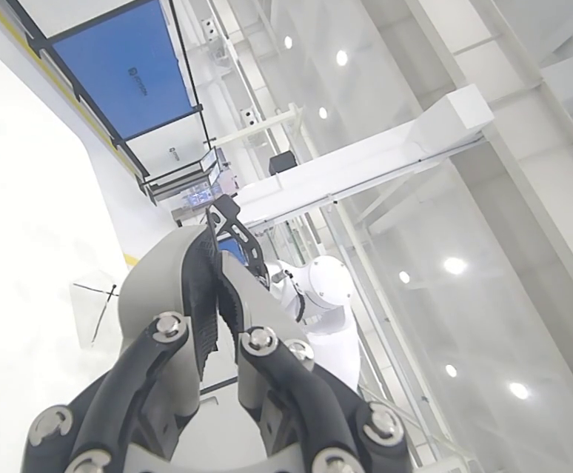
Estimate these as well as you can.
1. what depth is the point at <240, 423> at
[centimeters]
108.9 cm
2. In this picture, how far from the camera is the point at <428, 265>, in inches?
189.1 in
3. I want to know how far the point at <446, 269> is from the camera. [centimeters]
453.6 cm
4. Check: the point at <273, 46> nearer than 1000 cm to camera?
yes
